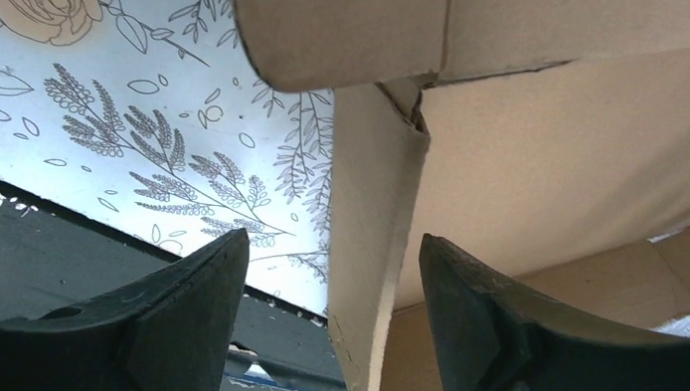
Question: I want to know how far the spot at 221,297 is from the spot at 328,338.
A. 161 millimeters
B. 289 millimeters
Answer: A. 161 millimeters

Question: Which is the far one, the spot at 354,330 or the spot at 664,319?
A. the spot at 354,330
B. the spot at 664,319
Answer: B. the spot at 664,319

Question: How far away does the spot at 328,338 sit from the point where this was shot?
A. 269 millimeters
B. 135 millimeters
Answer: A. 269 millimeters

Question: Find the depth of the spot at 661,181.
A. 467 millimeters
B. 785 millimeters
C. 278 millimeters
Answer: C. 278 millimeters

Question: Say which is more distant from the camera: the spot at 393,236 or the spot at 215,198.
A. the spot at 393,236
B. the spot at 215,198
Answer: B. the spot at 215,198

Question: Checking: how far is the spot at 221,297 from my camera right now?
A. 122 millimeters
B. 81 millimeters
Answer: A. 122 millimeters

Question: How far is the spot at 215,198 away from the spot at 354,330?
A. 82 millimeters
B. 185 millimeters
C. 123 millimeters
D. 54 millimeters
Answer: A. 82 millimeters

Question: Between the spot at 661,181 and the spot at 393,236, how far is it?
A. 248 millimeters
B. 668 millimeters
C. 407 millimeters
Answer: A. 248 millimeters

